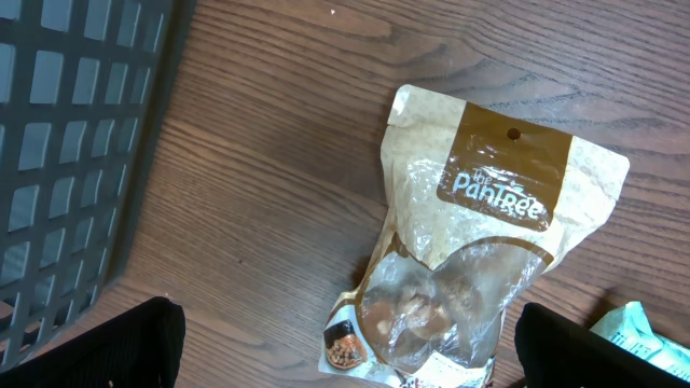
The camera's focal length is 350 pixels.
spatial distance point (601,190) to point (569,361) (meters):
0.183
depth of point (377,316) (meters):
0.253
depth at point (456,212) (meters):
0.226
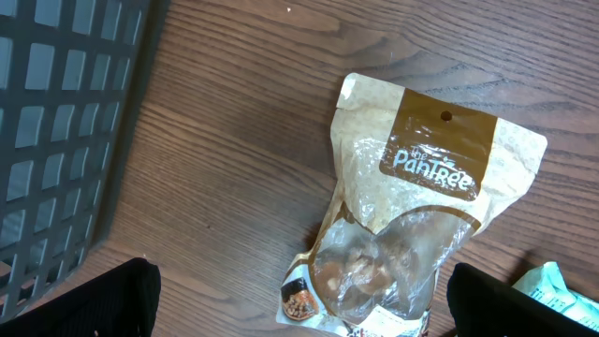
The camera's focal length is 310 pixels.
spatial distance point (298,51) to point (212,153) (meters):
0.121
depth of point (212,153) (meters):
0.289
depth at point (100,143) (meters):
0.244
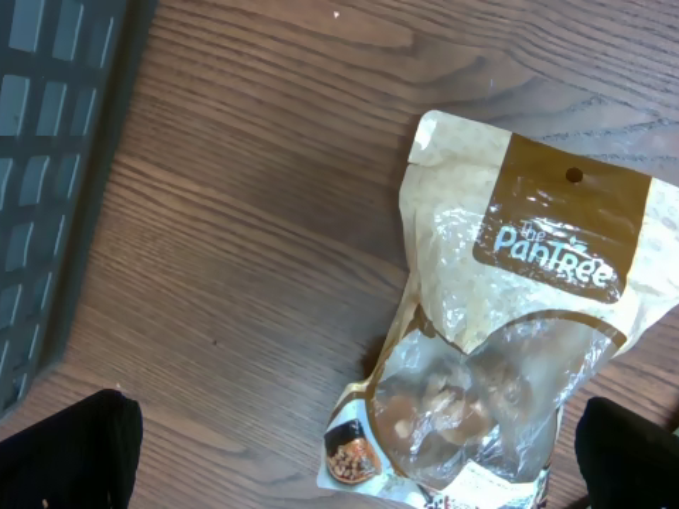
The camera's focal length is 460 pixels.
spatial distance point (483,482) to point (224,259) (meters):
0.197
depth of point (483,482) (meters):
0.235
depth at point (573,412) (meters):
0.262
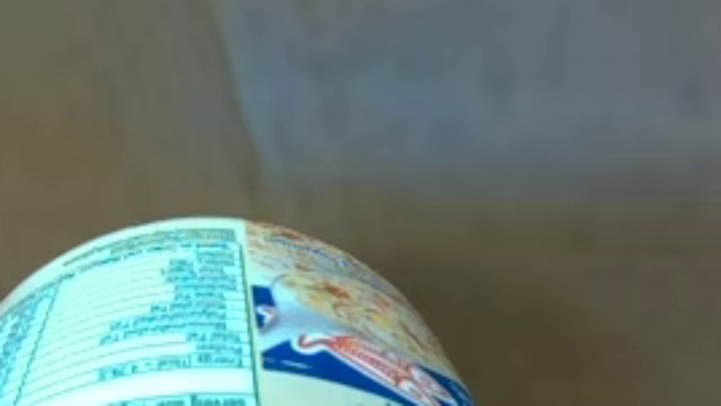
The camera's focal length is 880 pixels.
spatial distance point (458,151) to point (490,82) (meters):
0.015
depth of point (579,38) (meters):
0.142
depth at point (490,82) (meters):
0.150
